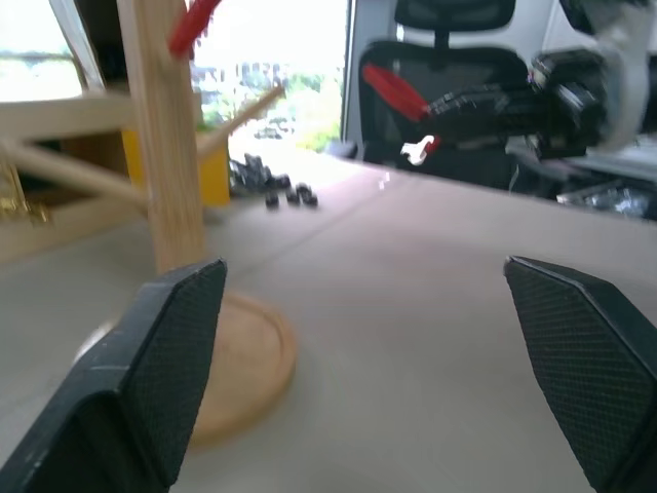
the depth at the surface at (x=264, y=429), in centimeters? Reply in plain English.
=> Looking through the camera, the surface at (x=264, y=429) is about 20.5 centimeters away.
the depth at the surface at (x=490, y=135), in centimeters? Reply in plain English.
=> Looking through the camera, the surface at (x=490, y=135) is about 27.0 centimeters away.
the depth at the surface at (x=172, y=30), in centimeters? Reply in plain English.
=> Looking through the camera, the surface at (x=172, y=30) is about 15.8 centimeters away.
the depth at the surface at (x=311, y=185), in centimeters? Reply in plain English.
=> Looking through the camera, the surface at (x=311, y=185) is about 61.3 centimeters away.
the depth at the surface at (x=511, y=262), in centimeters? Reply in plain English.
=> Looking through the camera, the surface at (x=511, y=262) is about 9.8 centimeters away.
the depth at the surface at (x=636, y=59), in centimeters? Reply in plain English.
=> Looking through the camera, the surface at (x=636, y=59) is about 24.9 centimeters away.
